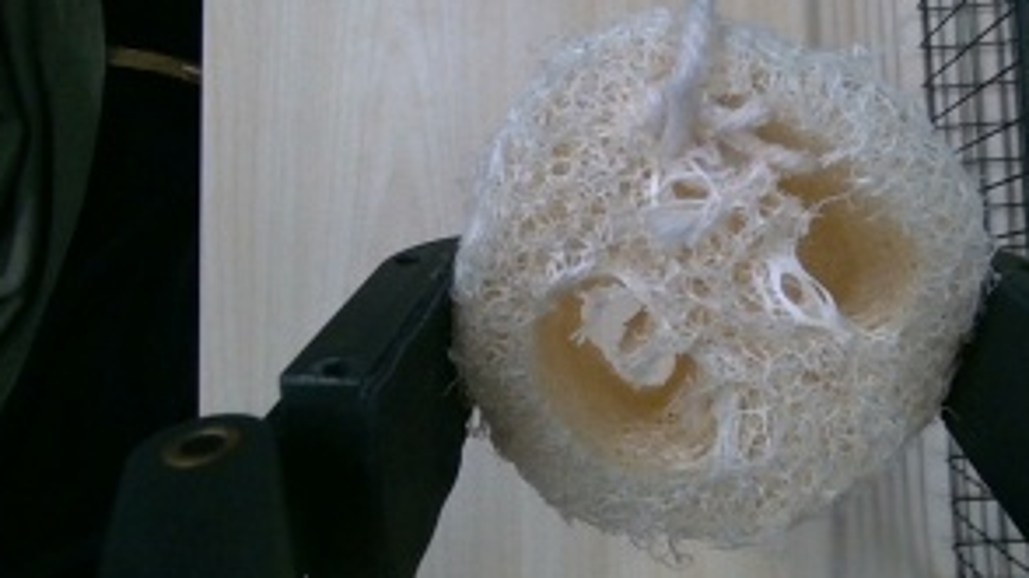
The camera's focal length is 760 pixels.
estimated width of the loofah sponge (centimetres) = 5.6
the loofah sponge z distance from camera (centimetres) = 7.8
